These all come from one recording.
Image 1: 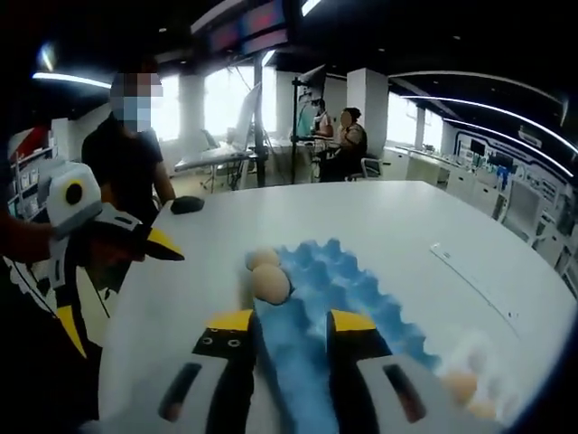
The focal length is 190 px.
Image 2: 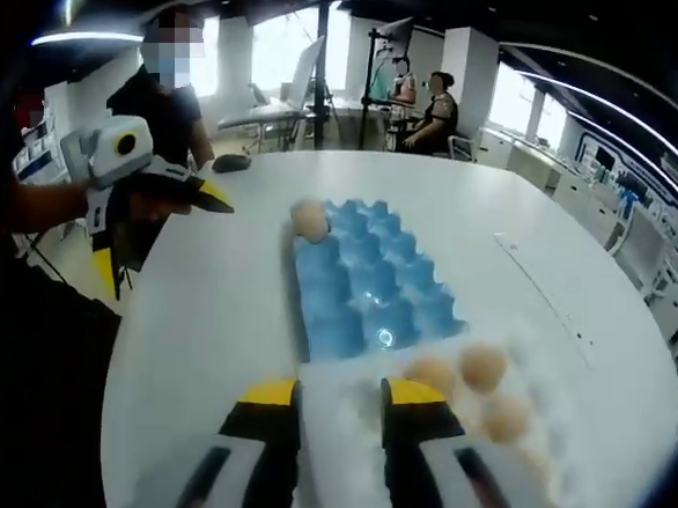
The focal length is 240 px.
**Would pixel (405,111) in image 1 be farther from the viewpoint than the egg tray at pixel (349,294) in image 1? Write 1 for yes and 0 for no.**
1

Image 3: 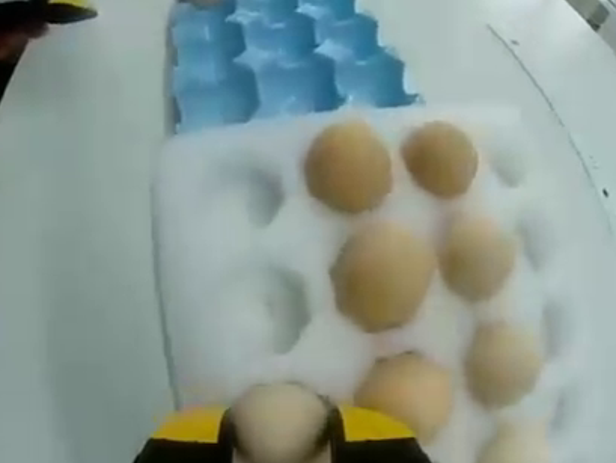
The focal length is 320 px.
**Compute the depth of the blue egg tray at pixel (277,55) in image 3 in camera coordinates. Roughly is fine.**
7 inches

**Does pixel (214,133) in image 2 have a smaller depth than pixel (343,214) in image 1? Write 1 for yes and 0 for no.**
0

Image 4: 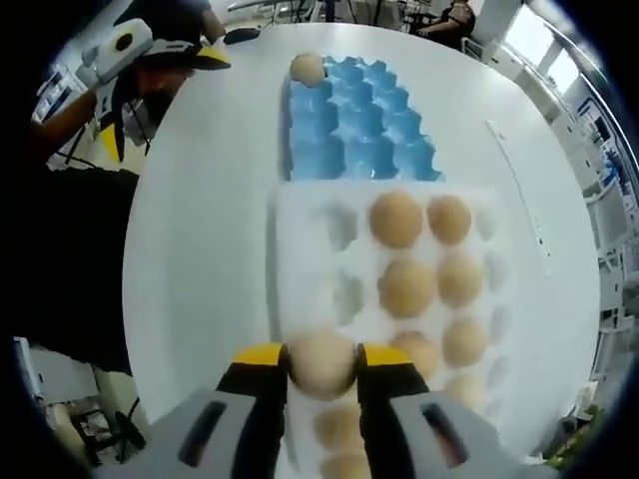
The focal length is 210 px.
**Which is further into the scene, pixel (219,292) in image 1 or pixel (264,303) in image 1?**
pixel (219,292) in image 1

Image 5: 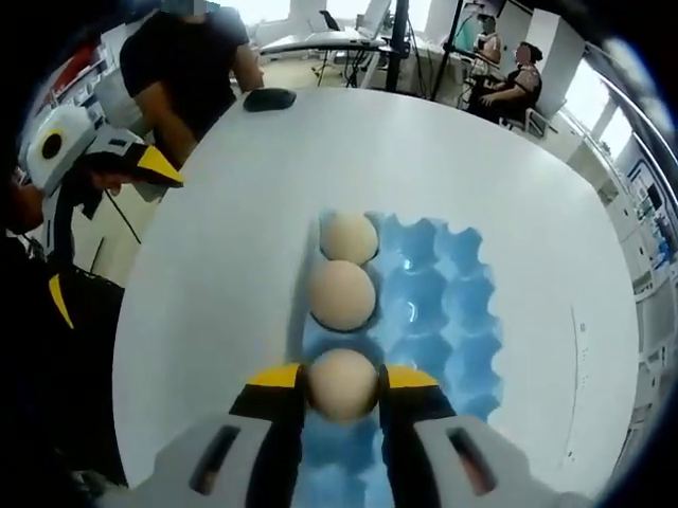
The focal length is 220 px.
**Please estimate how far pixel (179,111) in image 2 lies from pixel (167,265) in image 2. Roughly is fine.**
25 inches

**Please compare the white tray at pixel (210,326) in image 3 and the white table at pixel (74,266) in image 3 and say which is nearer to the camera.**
the white tray

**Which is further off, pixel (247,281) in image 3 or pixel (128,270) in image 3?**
pixel (128,270) in image 3

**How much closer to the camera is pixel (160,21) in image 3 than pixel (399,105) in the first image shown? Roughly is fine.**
156 inches

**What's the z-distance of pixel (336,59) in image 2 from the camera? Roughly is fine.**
130 inches

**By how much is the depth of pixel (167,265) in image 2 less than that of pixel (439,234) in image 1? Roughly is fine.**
4 inches

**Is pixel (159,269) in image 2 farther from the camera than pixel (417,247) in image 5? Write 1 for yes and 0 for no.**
1

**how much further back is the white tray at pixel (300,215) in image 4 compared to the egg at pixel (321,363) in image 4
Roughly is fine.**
3 inches

